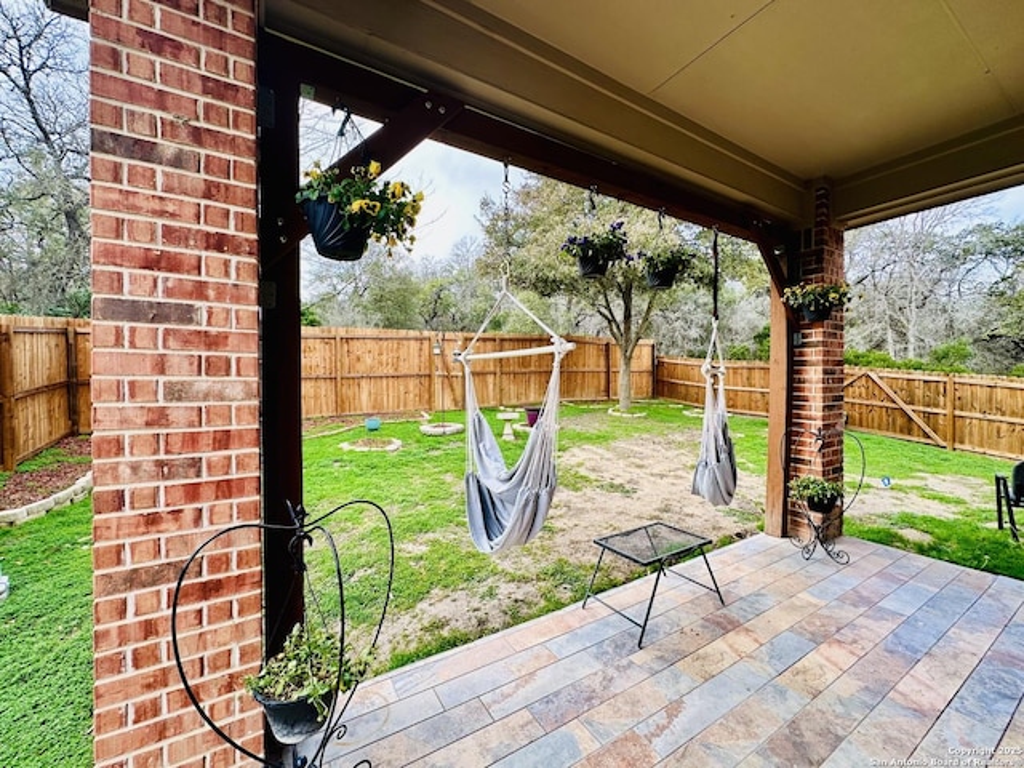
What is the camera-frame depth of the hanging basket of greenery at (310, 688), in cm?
103.7
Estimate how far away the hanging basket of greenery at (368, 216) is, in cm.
122.6
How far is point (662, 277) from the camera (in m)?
2.430
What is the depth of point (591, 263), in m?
2.146
